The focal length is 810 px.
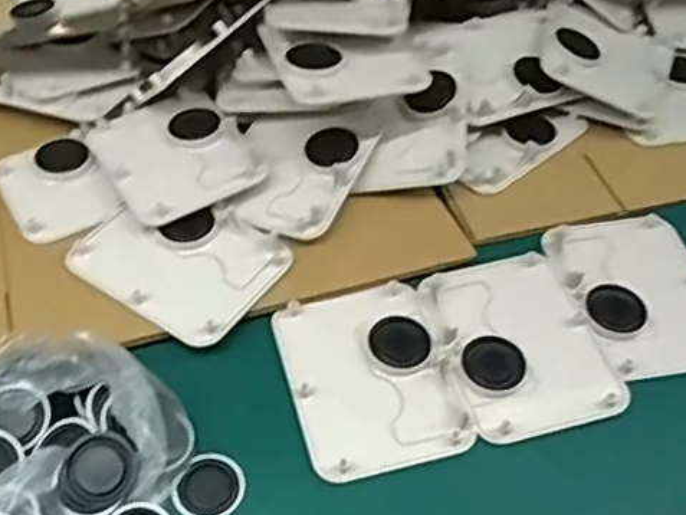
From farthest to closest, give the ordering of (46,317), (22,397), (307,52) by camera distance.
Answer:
1. (307,52)
2. (46,317)
3. (22,397)

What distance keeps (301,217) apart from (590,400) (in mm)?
215

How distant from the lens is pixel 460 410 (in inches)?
18.76

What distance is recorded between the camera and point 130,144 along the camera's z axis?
586 mm

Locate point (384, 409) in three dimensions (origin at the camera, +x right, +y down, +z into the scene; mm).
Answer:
(25, 90, 477)

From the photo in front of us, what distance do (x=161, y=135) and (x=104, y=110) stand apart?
0.057 metres

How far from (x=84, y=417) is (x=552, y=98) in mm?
406

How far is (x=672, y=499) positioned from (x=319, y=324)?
229 millimetres

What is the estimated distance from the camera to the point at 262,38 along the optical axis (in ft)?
1.924

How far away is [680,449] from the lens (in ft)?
1.573

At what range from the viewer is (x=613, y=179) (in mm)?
619

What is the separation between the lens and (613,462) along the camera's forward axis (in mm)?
466

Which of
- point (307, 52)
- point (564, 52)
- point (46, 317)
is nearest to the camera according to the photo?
point (46, 317)

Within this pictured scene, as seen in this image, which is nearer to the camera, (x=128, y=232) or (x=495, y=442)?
(x=495, y=442)

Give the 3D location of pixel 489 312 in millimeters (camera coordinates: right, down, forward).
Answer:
(94, 36, 519)

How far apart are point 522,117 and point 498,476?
0.959 feet

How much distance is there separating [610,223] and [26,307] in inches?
15.71

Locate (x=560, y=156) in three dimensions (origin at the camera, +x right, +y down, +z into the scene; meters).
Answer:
(0.164, -0.076, 0.618)

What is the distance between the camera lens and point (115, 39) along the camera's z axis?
680 millimetres

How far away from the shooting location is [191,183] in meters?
0.553

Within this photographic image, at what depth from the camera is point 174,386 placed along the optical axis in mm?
472

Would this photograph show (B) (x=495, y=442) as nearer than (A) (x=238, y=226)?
Yes
